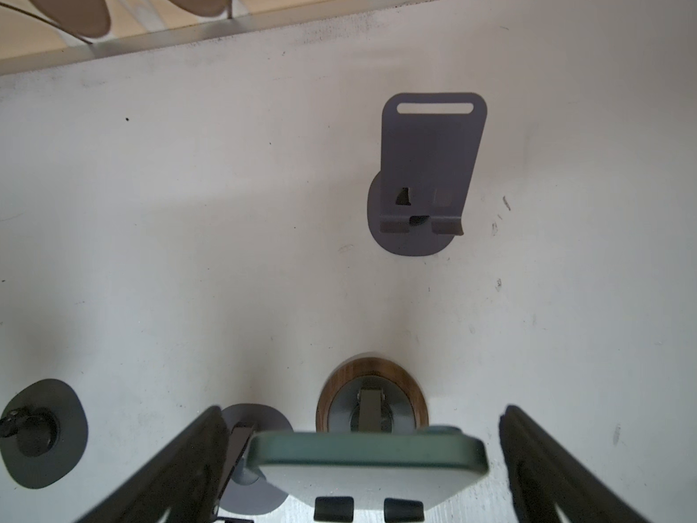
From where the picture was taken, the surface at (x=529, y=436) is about 8 centimeters away.
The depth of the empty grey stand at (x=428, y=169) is 18 centimeters.
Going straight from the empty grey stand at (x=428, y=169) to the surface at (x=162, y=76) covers 29 centimeters.
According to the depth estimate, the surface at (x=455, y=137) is 17 centimeters from the camera.
